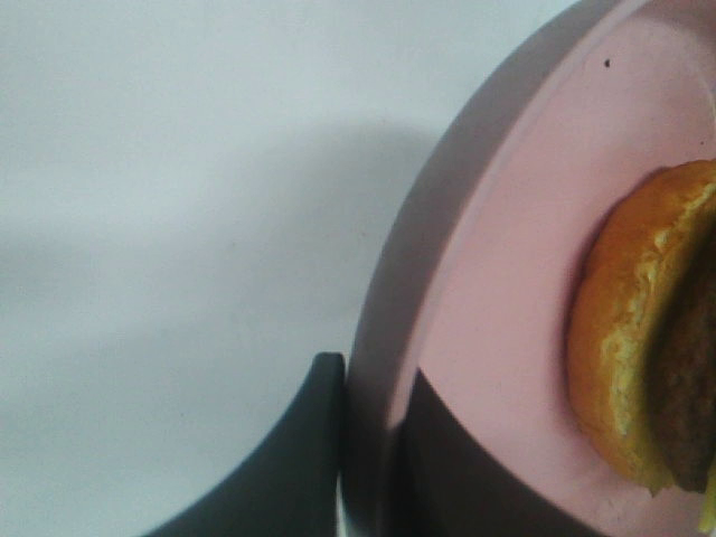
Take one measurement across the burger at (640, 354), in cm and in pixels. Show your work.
Real size ≈ 7.9 cm
Endpoints: (640, 185), (640, 483)
Size in pixels = 483 − 185 = 298 px
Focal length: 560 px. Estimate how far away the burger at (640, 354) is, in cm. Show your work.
Depth = focal length × real size / size in pixels = 560 × 7.9 / 298 = 14.8 cm
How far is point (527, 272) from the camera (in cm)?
13.7
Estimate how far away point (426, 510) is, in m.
0.065
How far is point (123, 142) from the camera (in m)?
0.215
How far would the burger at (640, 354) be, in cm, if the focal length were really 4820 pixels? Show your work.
Depth = focal length × real size / size in pixels = 4820 × 7.9 / 298 = 127.8 cm
